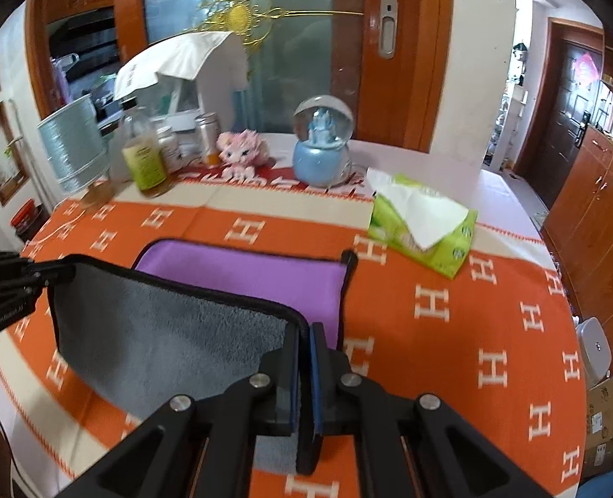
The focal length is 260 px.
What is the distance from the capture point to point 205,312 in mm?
148

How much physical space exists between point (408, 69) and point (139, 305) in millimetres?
640

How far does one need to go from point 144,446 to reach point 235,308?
0.10 m

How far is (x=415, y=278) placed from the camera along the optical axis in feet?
0.98

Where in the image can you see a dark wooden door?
(569, 100)

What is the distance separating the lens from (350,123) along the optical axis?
0.36 m

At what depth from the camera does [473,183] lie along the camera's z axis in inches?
18.58

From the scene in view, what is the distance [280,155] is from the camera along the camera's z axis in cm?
52.2

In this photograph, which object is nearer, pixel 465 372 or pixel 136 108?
pixel 465 372

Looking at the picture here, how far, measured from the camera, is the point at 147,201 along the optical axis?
0.42 metres

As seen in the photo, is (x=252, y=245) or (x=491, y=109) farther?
(x=491, y=109)

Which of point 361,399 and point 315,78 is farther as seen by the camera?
point 315,78

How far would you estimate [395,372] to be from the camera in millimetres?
219

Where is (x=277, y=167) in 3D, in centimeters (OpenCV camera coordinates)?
(-5.7, -16.0, 48.5)

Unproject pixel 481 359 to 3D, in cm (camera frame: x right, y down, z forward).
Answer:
(19.6, 12.0, 21.7)

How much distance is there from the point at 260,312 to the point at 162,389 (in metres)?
0.10

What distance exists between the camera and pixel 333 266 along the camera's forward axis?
296 mm

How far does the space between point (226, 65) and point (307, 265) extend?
1.675 ft
